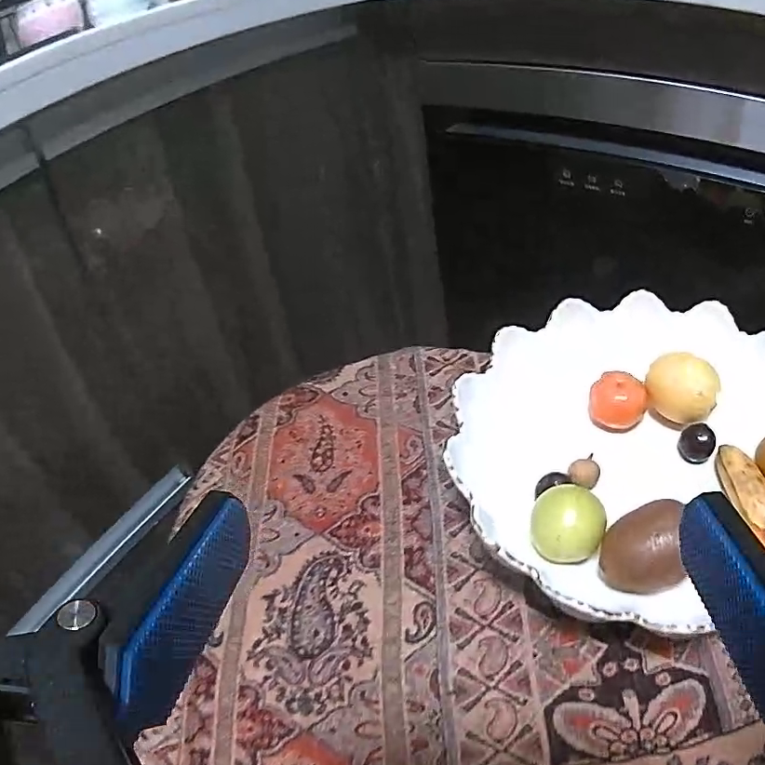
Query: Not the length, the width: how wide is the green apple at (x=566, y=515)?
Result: Approximately 4.7 cm.
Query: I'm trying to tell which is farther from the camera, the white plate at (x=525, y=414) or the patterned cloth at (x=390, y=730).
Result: It would be the white plate.
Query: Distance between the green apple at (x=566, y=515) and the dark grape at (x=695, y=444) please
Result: Best guess: 13.0 cm.
